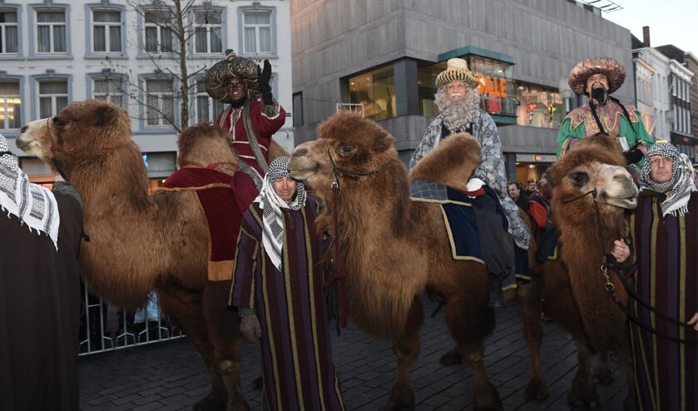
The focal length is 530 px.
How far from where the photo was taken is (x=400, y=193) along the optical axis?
11.9ft

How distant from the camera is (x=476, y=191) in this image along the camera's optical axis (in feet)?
13.4

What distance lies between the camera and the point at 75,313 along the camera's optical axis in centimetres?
307

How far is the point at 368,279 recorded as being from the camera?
11.5 feet

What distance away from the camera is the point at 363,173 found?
3547 millimetres

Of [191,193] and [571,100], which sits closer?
[191,193]

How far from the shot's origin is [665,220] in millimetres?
3275

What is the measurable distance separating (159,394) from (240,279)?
259 centimetres

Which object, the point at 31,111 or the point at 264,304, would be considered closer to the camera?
the point at 264,304

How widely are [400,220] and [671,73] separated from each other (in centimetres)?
5655

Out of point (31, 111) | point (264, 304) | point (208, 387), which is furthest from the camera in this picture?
point (31, 111)

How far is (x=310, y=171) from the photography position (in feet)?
11.2

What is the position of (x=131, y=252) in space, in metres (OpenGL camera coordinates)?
(-1.53, -0.33, -3.74)

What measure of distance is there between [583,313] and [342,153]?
210 cm

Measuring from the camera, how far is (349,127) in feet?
11.7

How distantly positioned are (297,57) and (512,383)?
27267 mm

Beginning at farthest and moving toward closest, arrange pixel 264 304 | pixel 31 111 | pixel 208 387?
pixel 31 111, pixel 208 387, pixel 264 304

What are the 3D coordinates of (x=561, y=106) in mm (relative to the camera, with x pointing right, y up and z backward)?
(13552, 6326, -33906)

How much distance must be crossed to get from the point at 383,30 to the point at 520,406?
2252 cm

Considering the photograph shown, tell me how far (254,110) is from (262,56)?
19.1 meters

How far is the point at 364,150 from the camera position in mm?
3543

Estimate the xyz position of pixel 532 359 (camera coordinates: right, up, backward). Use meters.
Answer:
(1.75, -1.47, -5.09)

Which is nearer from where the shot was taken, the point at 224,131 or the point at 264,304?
the point at 264,304
